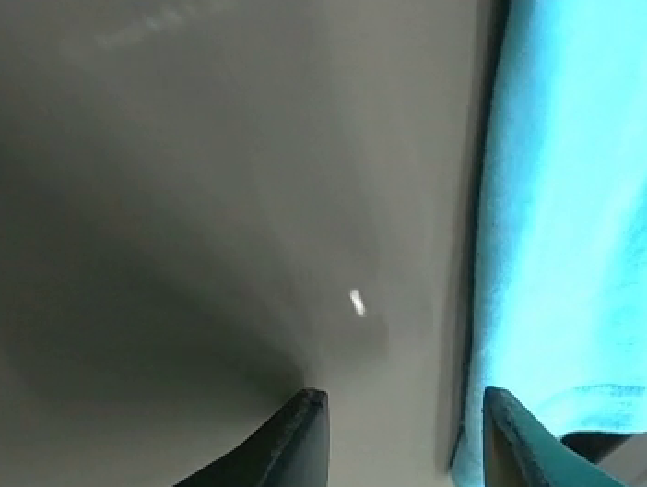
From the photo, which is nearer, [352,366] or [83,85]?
[83,85]

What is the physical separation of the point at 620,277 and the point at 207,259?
12.4cm

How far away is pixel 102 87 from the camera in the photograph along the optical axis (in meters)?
0.094

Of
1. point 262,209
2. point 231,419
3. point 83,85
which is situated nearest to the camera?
point 83,85

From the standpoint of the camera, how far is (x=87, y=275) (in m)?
0.106

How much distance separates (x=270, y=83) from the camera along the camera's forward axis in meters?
0.107

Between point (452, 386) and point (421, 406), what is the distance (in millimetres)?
10

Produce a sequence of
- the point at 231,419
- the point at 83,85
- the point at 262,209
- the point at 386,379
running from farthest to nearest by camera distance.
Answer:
the point at 386,379 > the point at 231,419 > the point at 262,209 > the point at 83,85

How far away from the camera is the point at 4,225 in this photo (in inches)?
3.79

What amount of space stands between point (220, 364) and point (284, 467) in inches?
1.37

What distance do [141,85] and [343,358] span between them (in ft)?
0.242

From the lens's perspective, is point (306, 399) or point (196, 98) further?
point (306, 399)

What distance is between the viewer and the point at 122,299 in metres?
0.112

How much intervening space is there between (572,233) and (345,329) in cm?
6.0

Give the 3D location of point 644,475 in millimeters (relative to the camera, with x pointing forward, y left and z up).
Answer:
(319, -152, -109)

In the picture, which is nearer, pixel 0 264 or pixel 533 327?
pixel 0 264

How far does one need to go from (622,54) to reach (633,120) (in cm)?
2.0

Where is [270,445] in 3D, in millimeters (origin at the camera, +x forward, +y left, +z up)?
(108, 8, -30)

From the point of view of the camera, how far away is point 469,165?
0.141m

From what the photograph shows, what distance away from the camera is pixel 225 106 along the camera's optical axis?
105 mm

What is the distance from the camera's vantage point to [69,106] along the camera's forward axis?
0.306 ft

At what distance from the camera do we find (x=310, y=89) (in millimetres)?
112

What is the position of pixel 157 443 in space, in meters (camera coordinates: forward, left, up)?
(0.131, 0.030, -0.036)
